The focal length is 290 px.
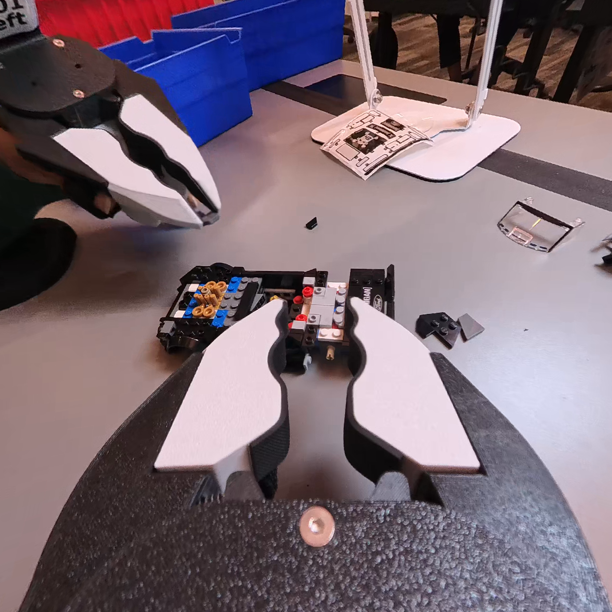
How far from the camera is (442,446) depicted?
0.208 feet

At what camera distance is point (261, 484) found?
151mm

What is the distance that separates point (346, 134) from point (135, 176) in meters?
0.280

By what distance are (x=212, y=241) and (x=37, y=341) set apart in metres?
0.164

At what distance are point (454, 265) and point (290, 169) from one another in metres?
0.238

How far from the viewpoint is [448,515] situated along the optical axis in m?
0.048

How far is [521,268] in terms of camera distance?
0.219m

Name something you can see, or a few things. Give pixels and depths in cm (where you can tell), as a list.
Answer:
- clear windshield [539, 229]
- sticker sheet [376, 142]: 35.4 cm
- grey tile [471, 326]: 19.1 cm
- black wedge plate [437, 325]: 19.4 cm

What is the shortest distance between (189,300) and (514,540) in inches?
8.35

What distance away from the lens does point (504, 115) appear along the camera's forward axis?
0.384 metres

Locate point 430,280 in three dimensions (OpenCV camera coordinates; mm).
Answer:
(97, -20, 226)

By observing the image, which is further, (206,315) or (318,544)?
(206,315)

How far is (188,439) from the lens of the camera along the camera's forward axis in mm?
67

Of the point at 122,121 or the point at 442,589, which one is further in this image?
the point at 122,121

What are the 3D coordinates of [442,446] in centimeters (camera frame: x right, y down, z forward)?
(3.1, 3.2, 6.3)

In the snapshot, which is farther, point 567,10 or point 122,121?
point 567,10

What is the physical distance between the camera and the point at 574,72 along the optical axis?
1365 millimetres

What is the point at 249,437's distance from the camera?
0.067 m
